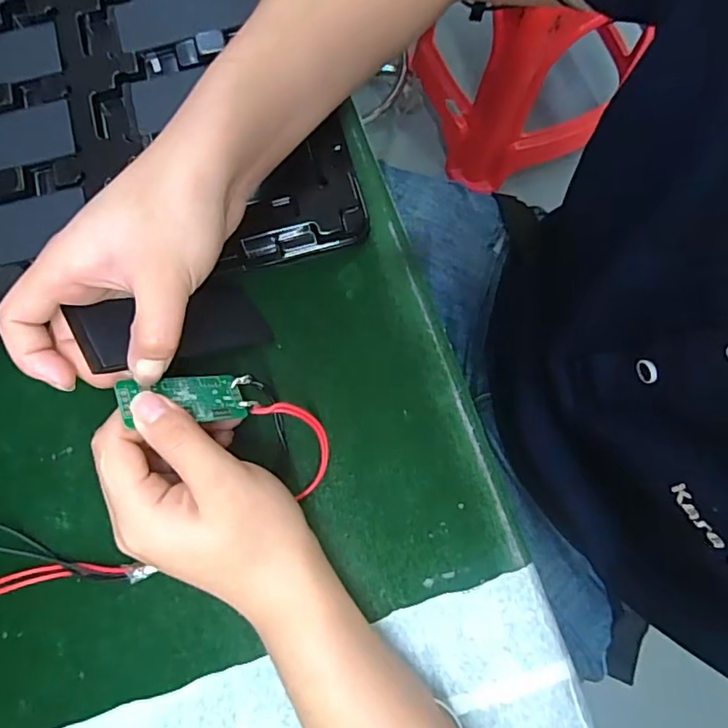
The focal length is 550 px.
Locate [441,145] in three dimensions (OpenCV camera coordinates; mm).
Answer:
(159, -458, 1146)

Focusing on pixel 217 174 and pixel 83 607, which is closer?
pixel 217 174

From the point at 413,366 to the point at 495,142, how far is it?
0.88m

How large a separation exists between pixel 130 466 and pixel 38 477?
0.11m

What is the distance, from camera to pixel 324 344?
29.7cm

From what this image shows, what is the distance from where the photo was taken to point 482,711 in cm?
25.9

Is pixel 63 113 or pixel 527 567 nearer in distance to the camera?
pixel 527 567

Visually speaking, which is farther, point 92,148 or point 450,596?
point 92,148

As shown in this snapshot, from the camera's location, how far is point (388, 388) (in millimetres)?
293

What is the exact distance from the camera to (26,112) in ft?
1.00

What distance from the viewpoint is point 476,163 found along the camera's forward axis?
1.09 m

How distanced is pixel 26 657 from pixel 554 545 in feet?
1.28

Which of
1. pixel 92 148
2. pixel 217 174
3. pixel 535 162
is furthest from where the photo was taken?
pixel 535 162

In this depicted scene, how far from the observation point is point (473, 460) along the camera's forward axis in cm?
28.3

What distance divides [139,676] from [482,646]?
164 millimetres

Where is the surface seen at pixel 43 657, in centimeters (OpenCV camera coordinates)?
(-15.6, 14.2, 25.8)

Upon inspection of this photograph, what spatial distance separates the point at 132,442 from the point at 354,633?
0.12 metres

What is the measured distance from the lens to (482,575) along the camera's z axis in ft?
0.89

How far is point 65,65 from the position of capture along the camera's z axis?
31.0 centimetres

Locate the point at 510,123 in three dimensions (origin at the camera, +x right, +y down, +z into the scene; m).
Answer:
(0.259, -0.431, 0.985)

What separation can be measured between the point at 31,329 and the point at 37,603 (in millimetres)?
141

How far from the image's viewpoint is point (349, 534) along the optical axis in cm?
27.4

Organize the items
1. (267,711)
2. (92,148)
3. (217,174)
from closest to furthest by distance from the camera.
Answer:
(217,174) → (267,711) → (92,148)
